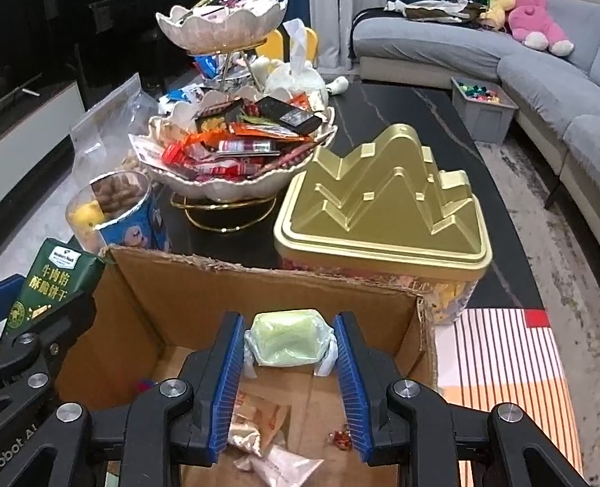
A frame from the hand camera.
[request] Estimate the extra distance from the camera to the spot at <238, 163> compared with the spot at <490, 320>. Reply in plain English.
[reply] The spot at <238, 163> sits 2.5 inches further back.
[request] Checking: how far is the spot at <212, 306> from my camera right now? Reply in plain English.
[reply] The depth is 10.3 inches.
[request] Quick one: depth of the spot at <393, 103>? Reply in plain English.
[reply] That's 30.8 inches.
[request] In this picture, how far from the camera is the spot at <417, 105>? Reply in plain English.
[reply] 30.7 inches from the camera.
